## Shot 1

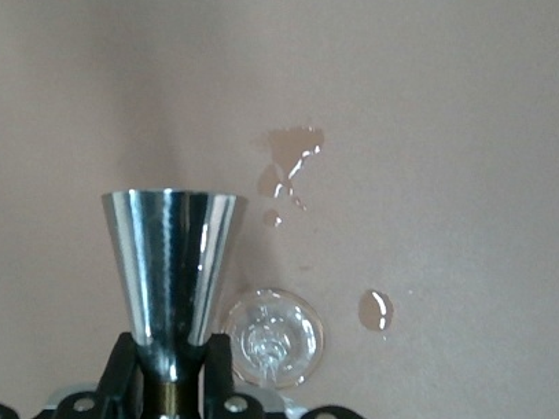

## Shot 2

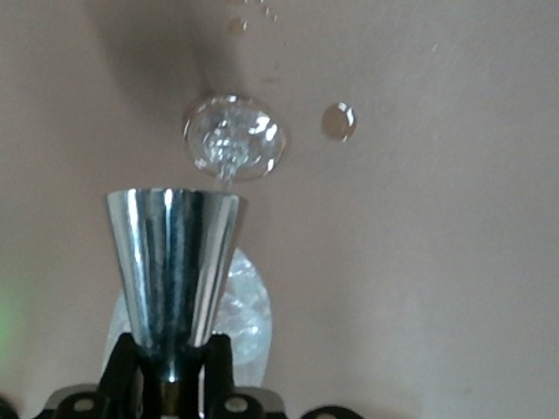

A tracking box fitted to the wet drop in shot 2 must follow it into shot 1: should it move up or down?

Down

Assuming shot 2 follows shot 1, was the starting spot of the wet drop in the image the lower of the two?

Yes

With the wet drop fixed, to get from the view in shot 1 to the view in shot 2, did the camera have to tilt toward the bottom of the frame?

Yes

